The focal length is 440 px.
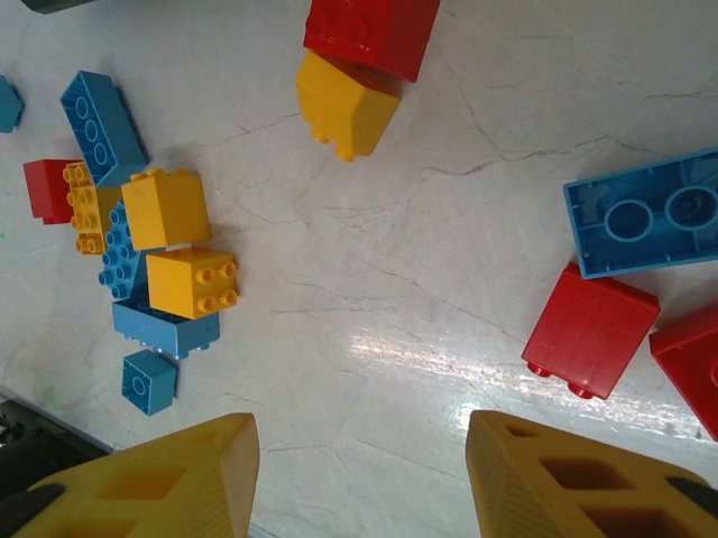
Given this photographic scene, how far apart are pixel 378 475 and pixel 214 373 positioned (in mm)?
125

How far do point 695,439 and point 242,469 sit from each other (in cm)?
16.0

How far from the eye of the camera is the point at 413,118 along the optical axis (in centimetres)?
18.7

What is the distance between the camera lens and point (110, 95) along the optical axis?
273mm

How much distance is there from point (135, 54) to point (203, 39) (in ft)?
0.205

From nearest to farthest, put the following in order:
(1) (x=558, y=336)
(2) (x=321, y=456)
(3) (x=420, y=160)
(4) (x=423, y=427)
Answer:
(1) (x=558, y=336) → (3) (x=420, y=160) → (4) (x=423, y=427) → (2) (x=321, y=456)

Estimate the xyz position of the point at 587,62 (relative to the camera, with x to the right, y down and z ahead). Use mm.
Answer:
(81, -72, 151)

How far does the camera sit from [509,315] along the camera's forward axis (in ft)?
0.593

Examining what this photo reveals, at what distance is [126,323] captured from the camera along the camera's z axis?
0.275 meters

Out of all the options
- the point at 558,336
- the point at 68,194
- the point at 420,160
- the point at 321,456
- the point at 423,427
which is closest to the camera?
the point at 558,336

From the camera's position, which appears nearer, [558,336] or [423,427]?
[558,336]

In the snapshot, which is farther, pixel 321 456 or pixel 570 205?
pixel 321 456

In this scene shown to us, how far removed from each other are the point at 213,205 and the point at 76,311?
199 mm

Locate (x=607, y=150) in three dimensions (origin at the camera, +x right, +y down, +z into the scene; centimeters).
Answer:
(8.8, -4.2, 15.2)

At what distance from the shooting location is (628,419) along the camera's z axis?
6.48 inches

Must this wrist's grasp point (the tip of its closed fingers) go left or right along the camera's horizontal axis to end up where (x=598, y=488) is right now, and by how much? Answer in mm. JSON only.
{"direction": "right", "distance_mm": 38}

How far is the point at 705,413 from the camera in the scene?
0.435 ft

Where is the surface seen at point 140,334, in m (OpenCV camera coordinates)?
(-0.130, 0.039, 0.269)

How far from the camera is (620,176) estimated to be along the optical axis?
0.136 m

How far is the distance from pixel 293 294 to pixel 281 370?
0.049 metres

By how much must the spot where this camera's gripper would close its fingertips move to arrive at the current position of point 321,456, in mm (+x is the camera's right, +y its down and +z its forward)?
(-20, 71, 158)

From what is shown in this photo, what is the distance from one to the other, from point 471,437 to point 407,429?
0.135 metres

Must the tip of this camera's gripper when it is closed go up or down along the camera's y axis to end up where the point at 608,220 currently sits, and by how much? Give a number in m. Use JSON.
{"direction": "up", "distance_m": 0.051}

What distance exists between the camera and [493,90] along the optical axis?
168 millimetres

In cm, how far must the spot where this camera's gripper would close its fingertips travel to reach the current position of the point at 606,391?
10.6

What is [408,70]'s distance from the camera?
17.5 cm
